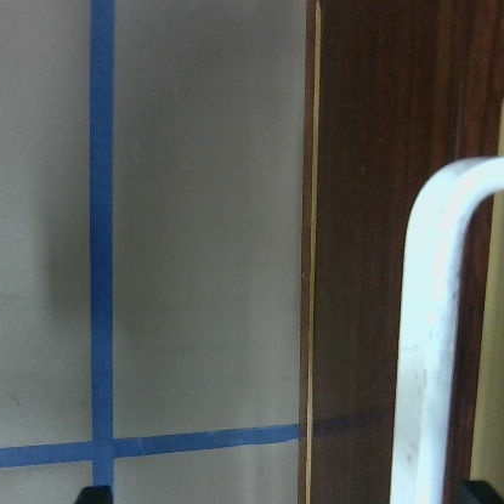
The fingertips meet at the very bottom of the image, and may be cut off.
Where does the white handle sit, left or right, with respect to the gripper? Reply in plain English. Measured against the claw, the white handle lies right.
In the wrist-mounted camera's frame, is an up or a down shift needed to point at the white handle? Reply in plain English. For pointing at the white handle, the required shift in the wrist image is up.
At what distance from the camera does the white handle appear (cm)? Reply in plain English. The z-distance from the camera to the white handle is 12.3 cm.
